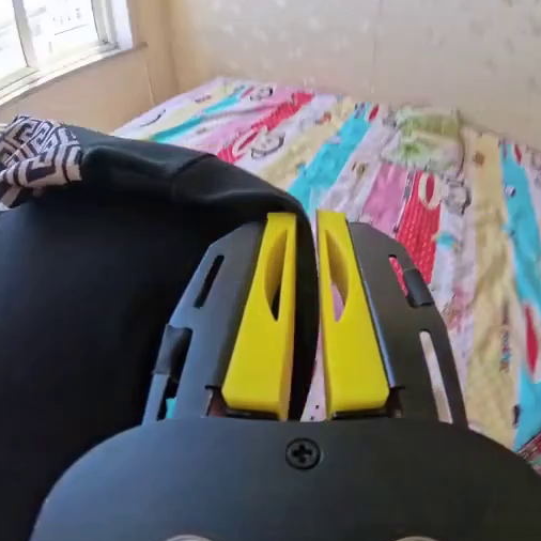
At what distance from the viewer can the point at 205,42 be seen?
1384 millimetres

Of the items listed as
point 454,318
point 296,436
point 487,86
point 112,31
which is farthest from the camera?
point 112,31

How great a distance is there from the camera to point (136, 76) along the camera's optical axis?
143.3 cm

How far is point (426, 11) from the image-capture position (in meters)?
0.756

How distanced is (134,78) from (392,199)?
160.9 cm

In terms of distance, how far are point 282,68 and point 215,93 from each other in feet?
1.201

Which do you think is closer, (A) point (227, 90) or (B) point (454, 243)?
(B) point (454, 243)

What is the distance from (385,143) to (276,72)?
0.774 meters

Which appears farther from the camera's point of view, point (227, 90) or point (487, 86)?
point (227, 90)

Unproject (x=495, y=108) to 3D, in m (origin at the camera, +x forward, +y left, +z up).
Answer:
(0.867, -0.903, 0.627)

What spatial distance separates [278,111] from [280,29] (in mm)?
478

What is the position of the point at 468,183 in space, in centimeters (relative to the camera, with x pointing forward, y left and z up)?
(77.3, -61.5, 25.6)

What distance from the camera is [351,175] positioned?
0.841 meters

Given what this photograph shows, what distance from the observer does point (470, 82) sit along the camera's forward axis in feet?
2.823

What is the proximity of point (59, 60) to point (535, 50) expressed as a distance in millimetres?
2242

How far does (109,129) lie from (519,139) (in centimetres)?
207.3

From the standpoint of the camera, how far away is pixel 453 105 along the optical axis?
967 mm

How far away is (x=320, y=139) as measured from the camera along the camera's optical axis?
3.210ft

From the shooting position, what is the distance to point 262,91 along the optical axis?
1311 millimetres

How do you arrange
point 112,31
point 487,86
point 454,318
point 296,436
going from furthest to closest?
point 112,31 → point 487,86 → point 454,318 → point 296,436

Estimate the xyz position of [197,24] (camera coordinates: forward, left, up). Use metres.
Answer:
(1.326, 0.468, 1.376)

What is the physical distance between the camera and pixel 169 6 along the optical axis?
1314 mm

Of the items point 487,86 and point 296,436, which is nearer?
point 296,436
